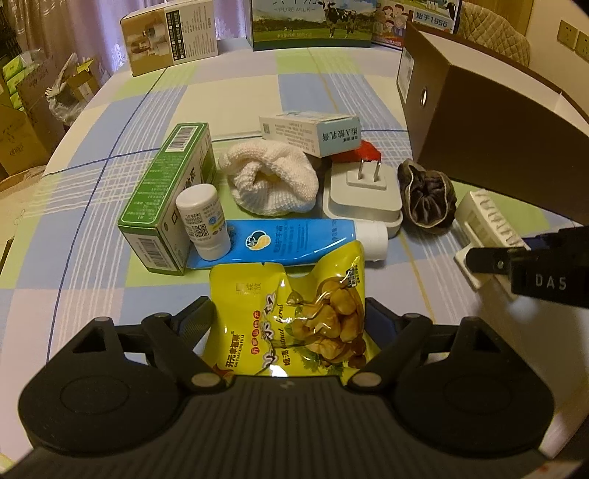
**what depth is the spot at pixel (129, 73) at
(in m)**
Looks like 0.439 m.

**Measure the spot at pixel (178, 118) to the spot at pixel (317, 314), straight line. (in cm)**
~30.7 cm

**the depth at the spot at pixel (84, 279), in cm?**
Approximately 18.0 cm.

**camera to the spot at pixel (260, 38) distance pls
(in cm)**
44.3 cm, roughly.

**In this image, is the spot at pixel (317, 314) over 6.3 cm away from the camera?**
Yes.

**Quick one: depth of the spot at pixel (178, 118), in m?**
0.315 m or so.

